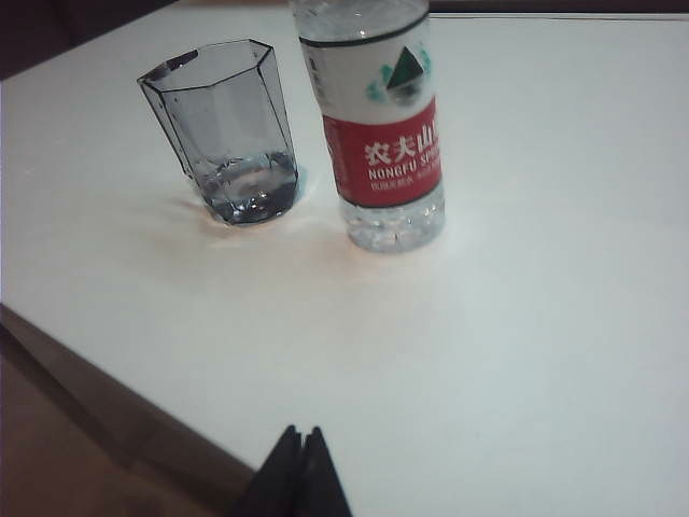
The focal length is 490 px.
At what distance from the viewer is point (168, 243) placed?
0.347 meters

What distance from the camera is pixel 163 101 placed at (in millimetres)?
283

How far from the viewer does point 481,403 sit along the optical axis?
209mm

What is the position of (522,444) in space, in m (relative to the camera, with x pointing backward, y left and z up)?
(-0.193, -0.067, -0.073)

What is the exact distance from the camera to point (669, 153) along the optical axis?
1.034ft

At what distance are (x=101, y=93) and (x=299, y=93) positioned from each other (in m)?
0.300

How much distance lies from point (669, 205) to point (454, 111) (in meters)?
0.189

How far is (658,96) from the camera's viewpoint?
1.218ft

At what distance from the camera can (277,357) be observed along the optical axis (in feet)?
0.822

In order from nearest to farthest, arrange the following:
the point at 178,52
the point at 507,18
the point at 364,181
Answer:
the point at 364,181 → the point at 507,18 → the point at 178,52

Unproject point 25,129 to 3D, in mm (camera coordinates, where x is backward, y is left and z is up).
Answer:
(-588, 390, 152)

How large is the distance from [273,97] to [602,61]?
0.306m

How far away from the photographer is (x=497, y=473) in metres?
0.187

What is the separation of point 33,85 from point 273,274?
26.07 inches

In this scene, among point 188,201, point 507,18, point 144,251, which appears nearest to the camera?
point 144,251

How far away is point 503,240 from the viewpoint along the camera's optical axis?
0.284 meters

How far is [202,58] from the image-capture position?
0.328m

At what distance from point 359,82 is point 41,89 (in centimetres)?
67.6

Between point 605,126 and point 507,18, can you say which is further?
point 507,18

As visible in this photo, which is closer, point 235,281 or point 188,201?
point 235,281

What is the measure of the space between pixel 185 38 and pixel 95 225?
1.620ft

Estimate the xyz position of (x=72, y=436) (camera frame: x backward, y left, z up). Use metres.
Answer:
(-1.116, 0.631, -0.408)

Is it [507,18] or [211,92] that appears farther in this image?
[507,18]
